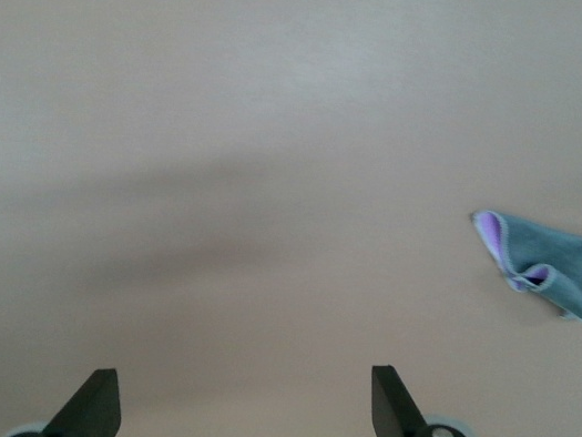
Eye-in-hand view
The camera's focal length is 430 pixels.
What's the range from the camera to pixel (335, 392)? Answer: 611 millimeters
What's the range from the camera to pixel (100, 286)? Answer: 552 millimeters
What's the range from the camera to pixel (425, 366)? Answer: 610 millimeters
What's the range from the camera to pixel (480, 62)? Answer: 516 millimeters
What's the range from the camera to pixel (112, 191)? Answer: 525 millimeters
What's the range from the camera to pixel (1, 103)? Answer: 492 millimeters
